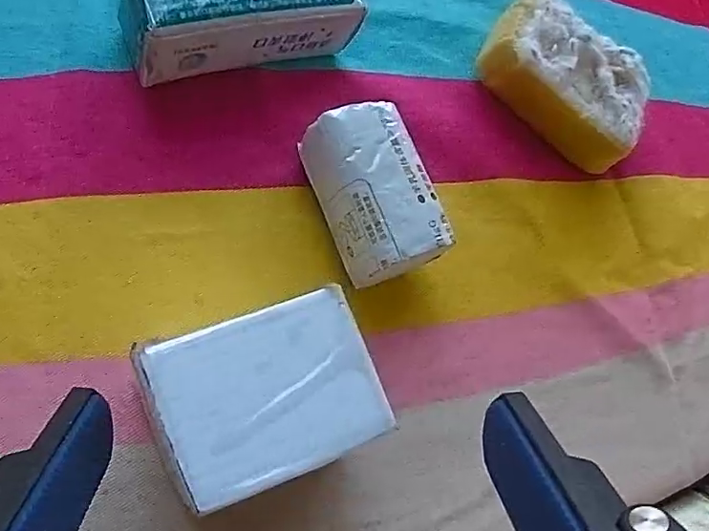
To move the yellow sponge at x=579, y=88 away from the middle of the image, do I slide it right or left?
right
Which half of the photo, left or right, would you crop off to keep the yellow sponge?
left
